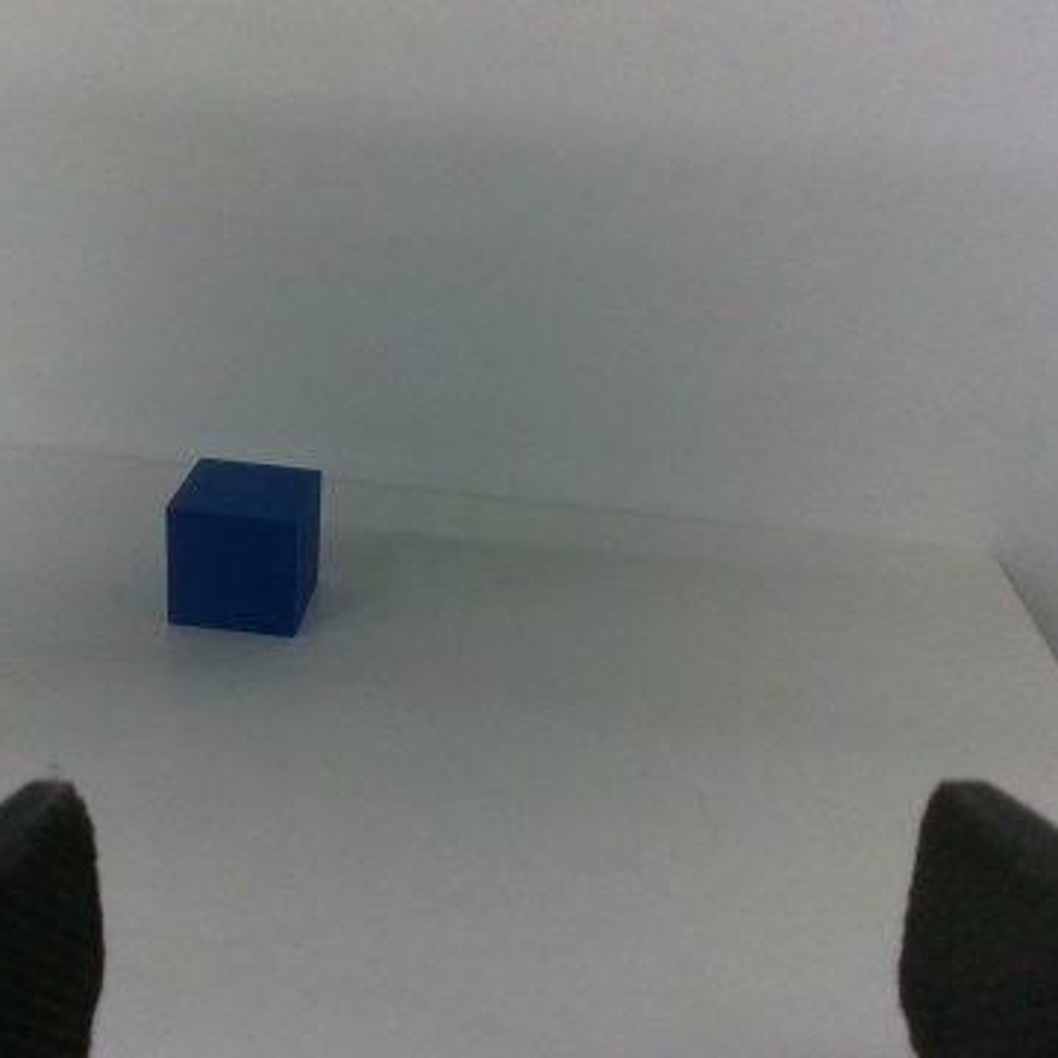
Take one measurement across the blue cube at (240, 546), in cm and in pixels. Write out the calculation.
True size ≈ 6.7 cm
Endpoints: (232, 630), (249, 466)
Size in the image = √((249 - 232)² + (630 - 466)²) = 165 px
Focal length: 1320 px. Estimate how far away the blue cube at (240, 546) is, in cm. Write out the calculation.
Distance = focal length × true size / size in the image = 1320 × 6.7 / 165 = 53.6 cm
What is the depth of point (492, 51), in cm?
57.7
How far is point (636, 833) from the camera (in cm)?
42.4
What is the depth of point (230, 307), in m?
0.638
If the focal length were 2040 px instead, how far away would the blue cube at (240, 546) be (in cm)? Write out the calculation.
Distance = focal length × true size / size in the image = 2040 × 6.7 / 165 = 82.8 cm
